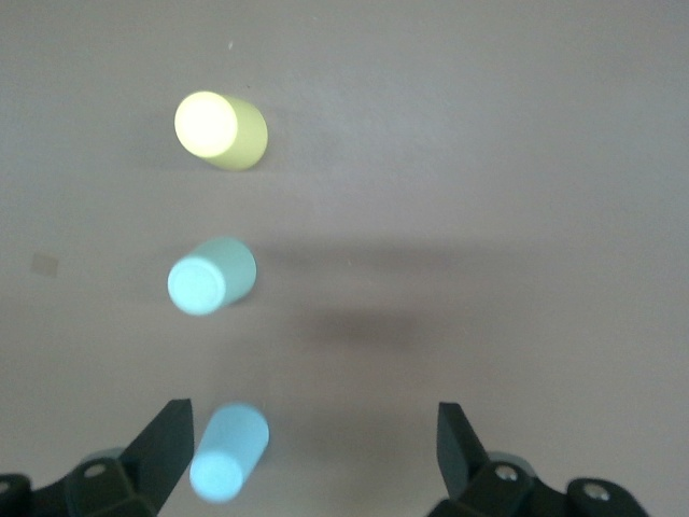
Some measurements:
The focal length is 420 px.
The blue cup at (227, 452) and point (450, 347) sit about 10 inches from each other.
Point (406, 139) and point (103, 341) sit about 17 inches from each other.
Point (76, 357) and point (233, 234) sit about 10 inches from each other.
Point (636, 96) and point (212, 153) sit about 17 inches from each other.
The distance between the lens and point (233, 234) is 18 inches.
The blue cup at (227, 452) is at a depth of 17 inches.
